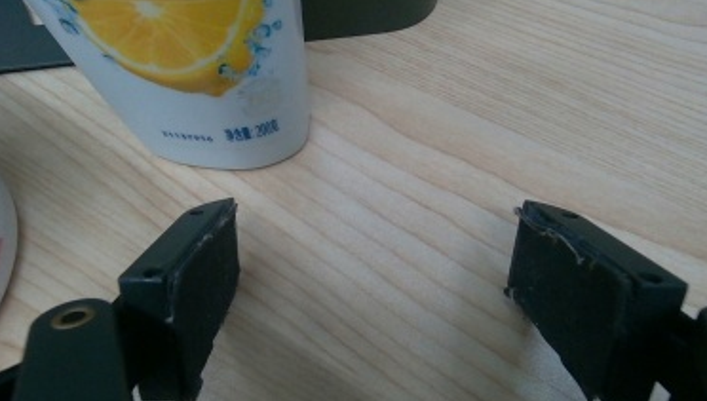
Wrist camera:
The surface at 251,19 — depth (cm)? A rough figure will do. 8
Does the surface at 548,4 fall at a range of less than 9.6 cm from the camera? no
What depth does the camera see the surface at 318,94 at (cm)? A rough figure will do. 14
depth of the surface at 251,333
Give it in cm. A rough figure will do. 10
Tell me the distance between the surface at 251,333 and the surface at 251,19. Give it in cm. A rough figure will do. 7
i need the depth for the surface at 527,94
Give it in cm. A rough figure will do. 14
